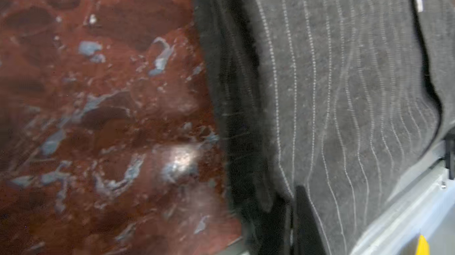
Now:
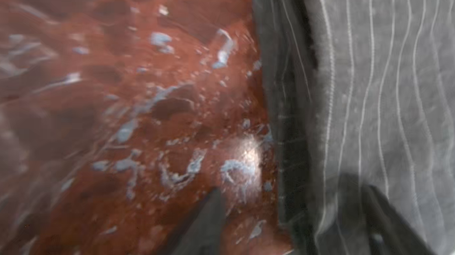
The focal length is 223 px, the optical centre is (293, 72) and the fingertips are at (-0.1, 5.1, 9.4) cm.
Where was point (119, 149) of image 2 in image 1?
[45, 162]
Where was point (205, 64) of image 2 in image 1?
[141, 71]
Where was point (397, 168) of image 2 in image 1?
[333, 153]
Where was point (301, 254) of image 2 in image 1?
[249, 236]
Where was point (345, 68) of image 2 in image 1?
[287, 64]
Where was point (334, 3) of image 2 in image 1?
[271, 5]
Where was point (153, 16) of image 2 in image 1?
[79, 25]
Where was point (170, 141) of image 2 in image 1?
[104, 150]
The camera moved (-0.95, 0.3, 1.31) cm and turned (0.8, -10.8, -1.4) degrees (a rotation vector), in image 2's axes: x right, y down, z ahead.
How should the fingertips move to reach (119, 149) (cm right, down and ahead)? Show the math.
In image 1: (45, 162)
Lens distortion: small
Without the rotation = (45, 162) rotated by (-0.8, 10.8, 1.4) degrees = (121, 146)
Disparity in y = 146 - 149 = -3 px, too small to triangulate
Estimated depth ≈ 8.3 cm
Right of the camera ≈ -6.5 cm
Down from the camera ≈ 2.7 cm
Offset = (right, down, depth) - fingertips = (-6.5, 2.7, 8.3) - (-0.1, 5.1, 9.4) = (-6.4, -2.4, -1.1) cm
Would the fingertips close on that exact spot? no
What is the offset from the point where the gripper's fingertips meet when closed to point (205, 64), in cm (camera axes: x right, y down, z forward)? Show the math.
In image 1: (141, 71)
Lens distortion: small
Without the rotation = (141, 71) rotated by (-0.8, 10.8, 1.4) degrees = (196, 71)
Disparity in x = 196 - 205 = -9 px, too small to triangulate
Estimated depth ≈ 9.8 cm
Right of the camera = (x - centre x) × depth / focal length = (205 - 293) × 9.8 / 223 = -3.9 cm
Down from the camera = (y - centre y) × depth / focal length = (64 - 72) × 9.8 / 223 = -0.4 cm
Offset = (right, down, depth) - fingertips = (-3.9, -0.4, 9.8) - (-0.1, 5.1, 9.4) = (-3.8, -5.5, 0.4) cm
Would the fingertips close on that exact spot? no
